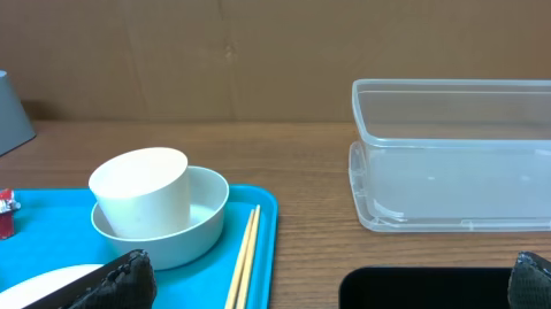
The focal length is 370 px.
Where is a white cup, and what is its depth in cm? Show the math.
Location: (138, 183)
Edge pixels: (136, 151), (143, 238)
Apparent size = sqrt((143 - 136)**2 + (238 - 151)**2) = 87 px
True size ~ 7.9 cm
Depth = focal length * true size / apparent size = 370 * 7.9 / 87 = 33.6 cm
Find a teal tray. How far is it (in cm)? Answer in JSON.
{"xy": [55, 242], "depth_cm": 36.4}
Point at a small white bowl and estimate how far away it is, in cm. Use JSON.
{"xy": [174, 249], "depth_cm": 32.0}
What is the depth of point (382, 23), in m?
0.571
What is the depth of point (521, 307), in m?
0.090
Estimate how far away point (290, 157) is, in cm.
52.9
